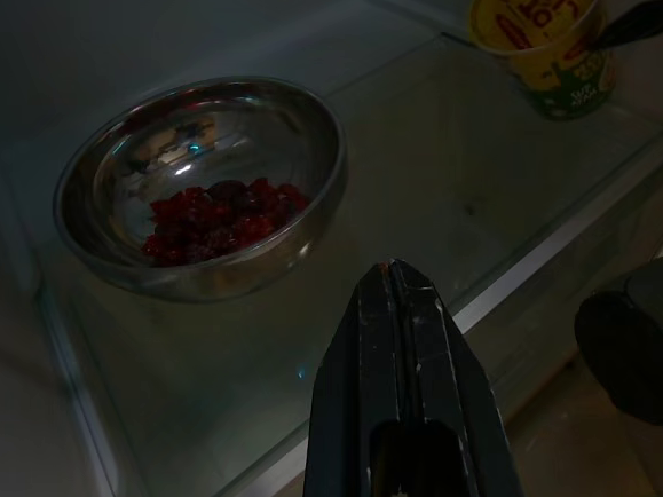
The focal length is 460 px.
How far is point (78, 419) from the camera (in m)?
0.255
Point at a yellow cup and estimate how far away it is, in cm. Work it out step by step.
Position in the image: (536, 18)
Endpoints: (478, 45), (600, 33)
Size in pixels = sqrt((600 - 478)**2 + (45 - 33)**2) = 123 px
Actual size ~ 7.9 cm
Depth = focal length * actual size / size in pixels = 460 * 7.9 / 123 = 29.5 cm
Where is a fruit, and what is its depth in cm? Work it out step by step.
Position in the image: (203, 225)
Endpoints: (146, 238), (300, 193)
Size in pixels = sqrt((300 - 146)**2 + (238 - 193)**2) = 160 px
Actual size ~ 10.2 cm
Depth = focal length * actual size / size in pixels = 460 * 10.2 / 160 = 29.3 cm
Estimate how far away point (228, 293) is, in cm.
24.6
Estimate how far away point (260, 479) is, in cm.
22.6
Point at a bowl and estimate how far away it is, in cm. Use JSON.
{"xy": [246, 129], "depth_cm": 32.3}
